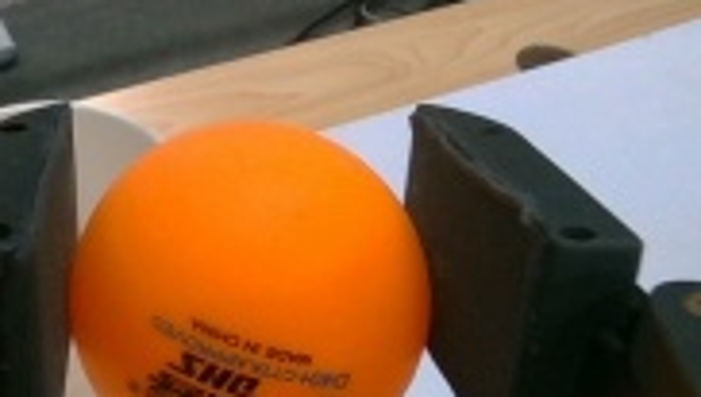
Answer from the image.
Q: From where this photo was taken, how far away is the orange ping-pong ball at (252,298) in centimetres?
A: Approximately 9.3cm.
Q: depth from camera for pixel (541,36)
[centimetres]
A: Around 62.0cm.
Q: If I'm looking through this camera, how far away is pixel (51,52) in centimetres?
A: I'd estimate 159.8cm.
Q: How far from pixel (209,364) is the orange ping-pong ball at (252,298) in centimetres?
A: roughly 0.9cm
